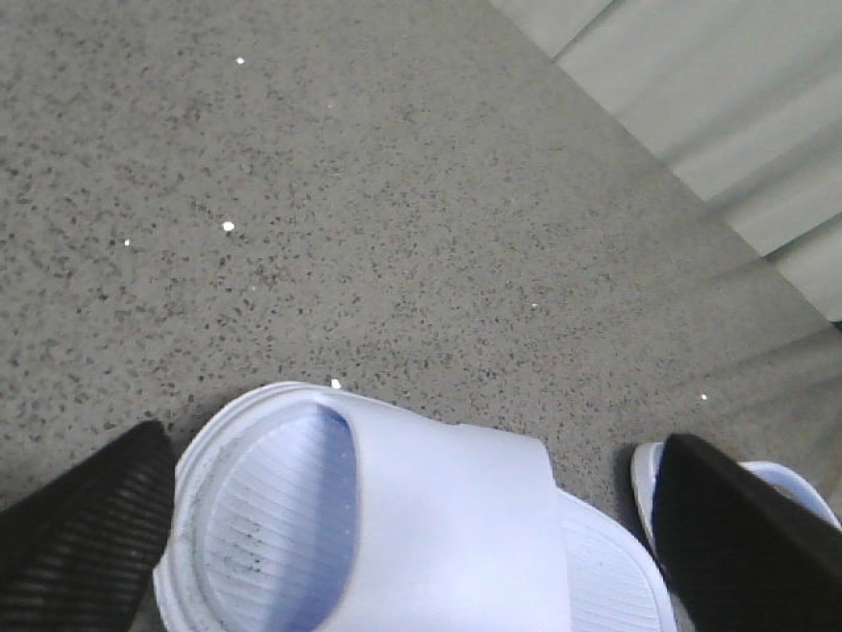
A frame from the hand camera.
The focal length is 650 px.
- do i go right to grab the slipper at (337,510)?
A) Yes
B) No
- B) No
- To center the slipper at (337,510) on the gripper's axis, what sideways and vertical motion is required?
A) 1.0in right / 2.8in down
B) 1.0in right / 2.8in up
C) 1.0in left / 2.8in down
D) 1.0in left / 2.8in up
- C) 1.0in left / 2.8in down
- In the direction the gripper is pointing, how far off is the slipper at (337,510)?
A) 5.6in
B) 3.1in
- B) 3.1in
